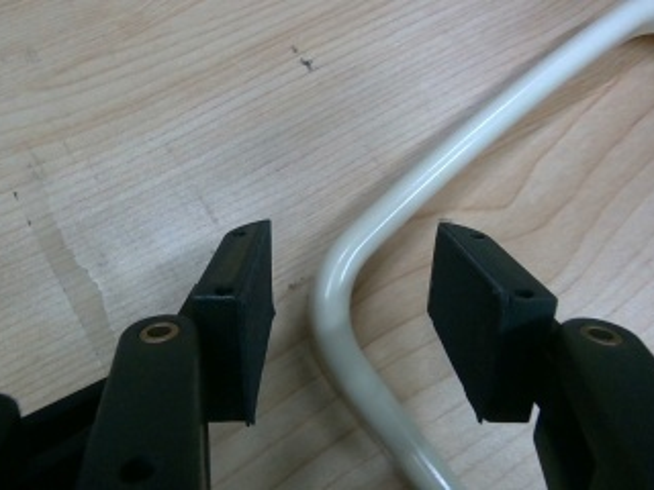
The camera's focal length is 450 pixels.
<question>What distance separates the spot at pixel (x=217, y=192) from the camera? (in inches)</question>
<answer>Roughly 5.2 in.</answer>
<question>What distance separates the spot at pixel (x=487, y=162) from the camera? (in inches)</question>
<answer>Roughly 5.4 in.</answer>
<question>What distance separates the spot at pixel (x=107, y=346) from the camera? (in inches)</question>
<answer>Roughly 4.8 in.</answer>
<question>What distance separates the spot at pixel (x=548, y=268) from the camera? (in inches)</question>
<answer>Roughly 5.1 in.</answer>
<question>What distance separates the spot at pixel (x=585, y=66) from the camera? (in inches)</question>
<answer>Roughly 5.3 in.</answer>
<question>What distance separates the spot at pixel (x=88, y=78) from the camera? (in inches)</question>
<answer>Roughly 5.5 in.</answer>
